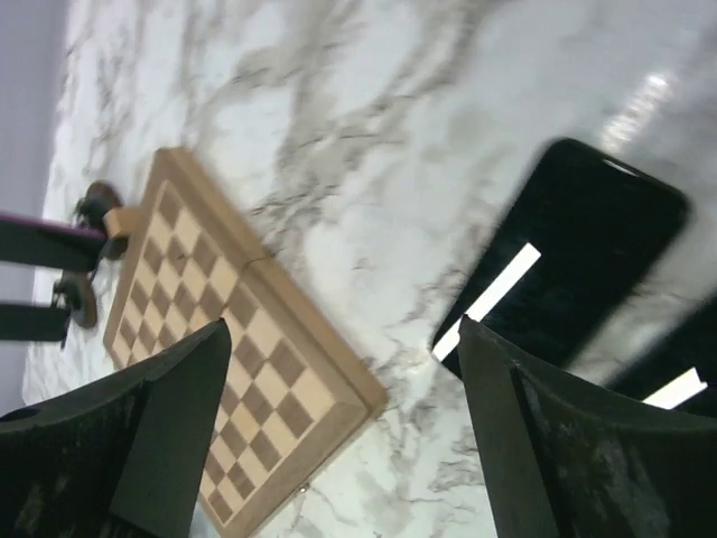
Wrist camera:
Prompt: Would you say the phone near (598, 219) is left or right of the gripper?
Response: The phone near (598, 219)? right.

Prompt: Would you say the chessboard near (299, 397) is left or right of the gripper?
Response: The chessboard near (299, 397)? left.

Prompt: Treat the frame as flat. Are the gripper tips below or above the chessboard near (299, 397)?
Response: The gripper tips appear above the chessboard near (299, 397) in the frame.

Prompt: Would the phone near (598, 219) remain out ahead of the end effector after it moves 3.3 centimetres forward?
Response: yes

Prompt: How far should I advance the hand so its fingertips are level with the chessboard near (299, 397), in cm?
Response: About 6.1 centimetres along the axis.

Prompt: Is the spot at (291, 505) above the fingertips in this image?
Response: No.

